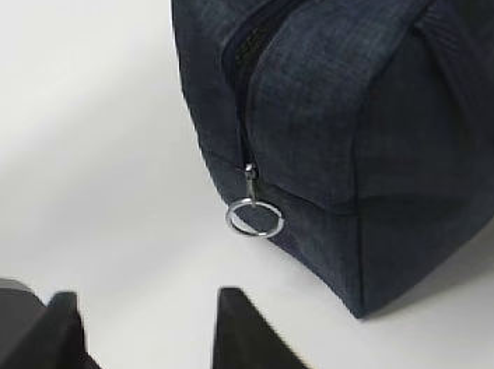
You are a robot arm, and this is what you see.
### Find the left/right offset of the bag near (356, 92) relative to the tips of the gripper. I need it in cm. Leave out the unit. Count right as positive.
7.7

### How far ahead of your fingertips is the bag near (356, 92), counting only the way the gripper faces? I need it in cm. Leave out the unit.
13.2

